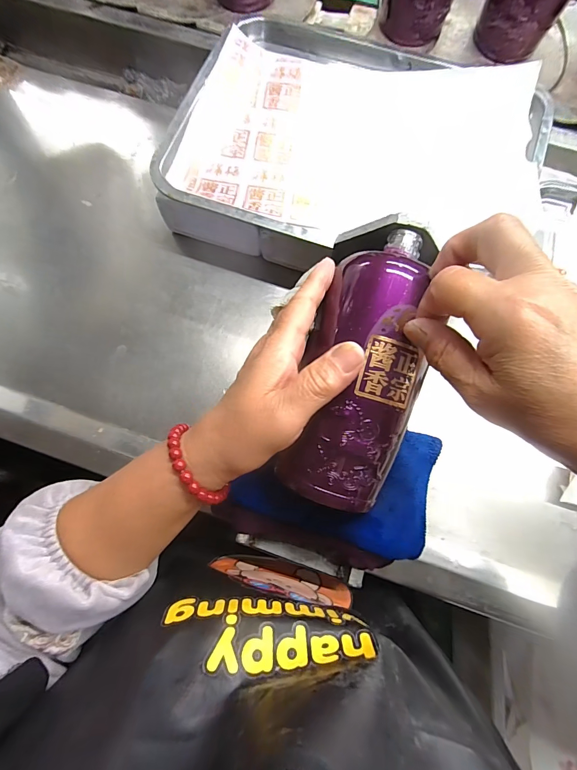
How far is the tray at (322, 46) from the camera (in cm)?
37.1
